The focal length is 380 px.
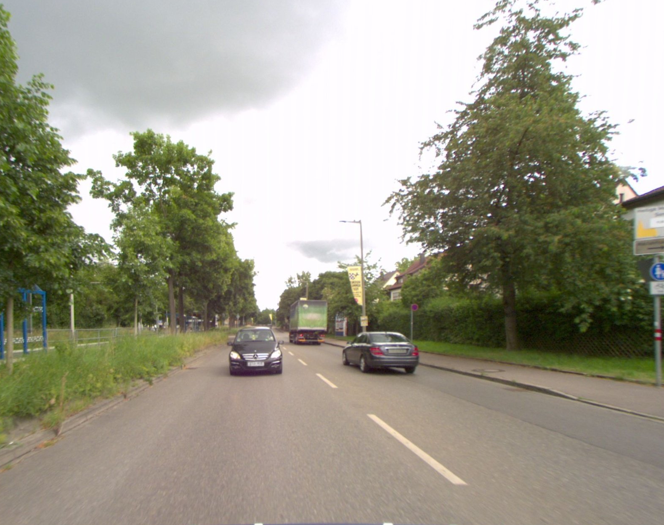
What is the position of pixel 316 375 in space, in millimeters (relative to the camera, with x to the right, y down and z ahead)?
(-565, 3734, 12423)

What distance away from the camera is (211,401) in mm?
8152

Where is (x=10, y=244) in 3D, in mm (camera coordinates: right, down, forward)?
(-6004, -407, 6342)

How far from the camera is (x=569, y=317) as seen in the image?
18.2 metres

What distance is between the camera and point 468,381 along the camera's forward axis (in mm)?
12332

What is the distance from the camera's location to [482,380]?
1241 cm

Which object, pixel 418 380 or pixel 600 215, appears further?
pixel 600 215

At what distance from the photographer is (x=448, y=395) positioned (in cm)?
964

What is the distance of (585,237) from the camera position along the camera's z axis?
567 inches

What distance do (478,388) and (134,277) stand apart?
12.6 metres

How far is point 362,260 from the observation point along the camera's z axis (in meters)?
43.4

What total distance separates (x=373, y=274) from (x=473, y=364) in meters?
25.8

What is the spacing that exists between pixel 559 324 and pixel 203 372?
1508 centimetres

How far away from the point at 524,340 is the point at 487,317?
2609 mm

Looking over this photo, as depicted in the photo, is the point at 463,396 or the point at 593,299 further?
the point at 593,299

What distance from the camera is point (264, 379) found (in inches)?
446

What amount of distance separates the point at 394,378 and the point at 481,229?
21.1 ft

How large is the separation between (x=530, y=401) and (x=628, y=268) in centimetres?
772

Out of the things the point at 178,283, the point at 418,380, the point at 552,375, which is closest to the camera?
the point at 418,380

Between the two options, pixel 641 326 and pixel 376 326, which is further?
pixel 376 326

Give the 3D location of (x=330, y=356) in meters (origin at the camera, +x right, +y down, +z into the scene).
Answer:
(-0.17, 5.09, 20.55)

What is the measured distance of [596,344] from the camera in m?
16.3

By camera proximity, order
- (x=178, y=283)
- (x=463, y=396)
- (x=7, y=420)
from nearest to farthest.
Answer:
(x=7, y=420)
(x=463, y=396)
(x=178, y=283)
